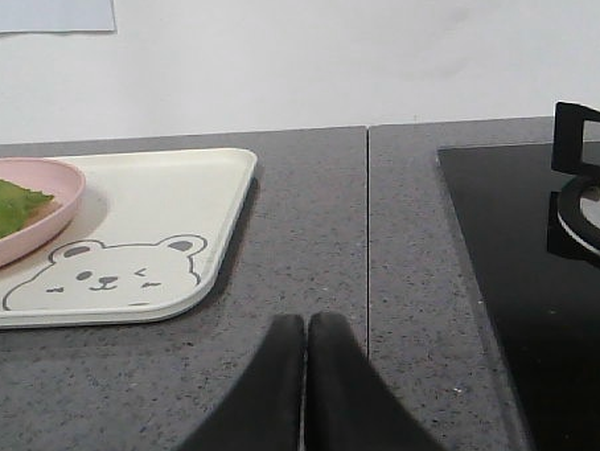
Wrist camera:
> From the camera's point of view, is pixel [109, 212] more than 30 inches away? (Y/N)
N
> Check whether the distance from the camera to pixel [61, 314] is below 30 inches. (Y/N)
Y
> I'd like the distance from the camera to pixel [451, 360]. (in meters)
0.309 meters
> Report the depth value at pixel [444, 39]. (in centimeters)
63.4 centimeters
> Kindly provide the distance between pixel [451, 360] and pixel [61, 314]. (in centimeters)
20.2 centimeters
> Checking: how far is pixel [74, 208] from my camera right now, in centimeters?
46.6 centimeters
